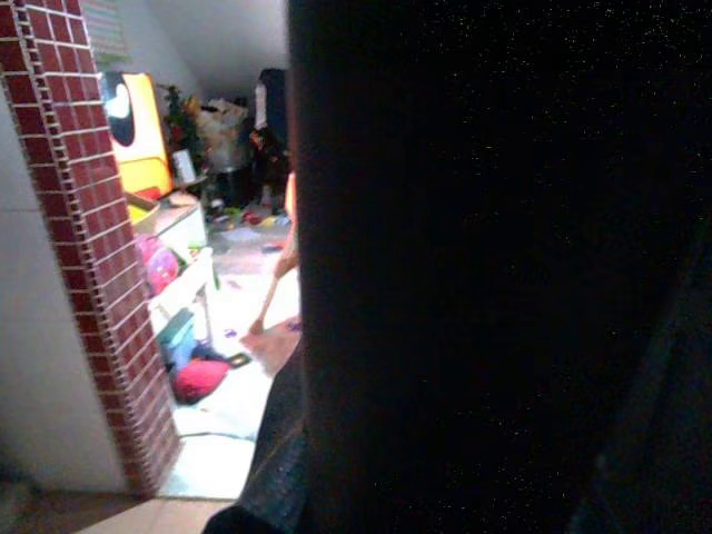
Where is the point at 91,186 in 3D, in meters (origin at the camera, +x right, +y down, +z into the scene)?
(-0.507, -0.140, 0.864)

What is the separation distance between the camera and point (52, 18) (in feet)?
2.548

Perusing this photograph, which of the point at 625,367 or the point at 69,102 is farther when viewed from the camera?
the point at 69,102

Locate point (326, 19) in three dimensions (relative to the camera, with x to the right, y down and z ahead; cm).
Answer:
(-0.3, -2.6, 4.8)

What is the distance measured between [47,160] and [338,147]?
90.7 cm

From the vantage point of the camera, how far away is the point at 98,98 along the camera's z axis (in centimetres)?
89.9

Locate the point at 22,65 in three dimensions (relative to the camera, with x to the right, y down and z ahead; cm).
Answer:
(-52.9, -30.8, 71.8)

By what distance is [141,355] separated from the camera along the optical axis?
40.56 inches

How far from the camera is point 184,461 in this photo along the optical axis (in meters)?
1.188

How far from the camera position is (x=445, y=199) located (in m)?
0.052

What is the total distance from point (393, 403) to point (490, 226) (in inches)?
1.12

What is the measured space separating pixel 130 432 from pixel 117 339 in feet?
0.737

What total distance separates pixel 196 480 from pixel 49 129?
86.8 centimetres

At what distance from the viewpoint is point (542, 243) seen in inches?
2.06

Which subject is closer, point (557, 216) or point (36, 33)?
point (557, 216)

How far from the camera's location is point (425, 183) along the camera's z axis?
0.051 m

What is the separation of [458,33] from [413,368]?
0.041 m

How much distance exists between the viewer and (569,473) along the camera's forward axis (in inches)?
2.54

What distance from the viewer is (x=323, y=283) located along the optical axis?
2.37 inches

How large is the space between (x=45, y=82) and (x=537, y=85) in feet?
3.046
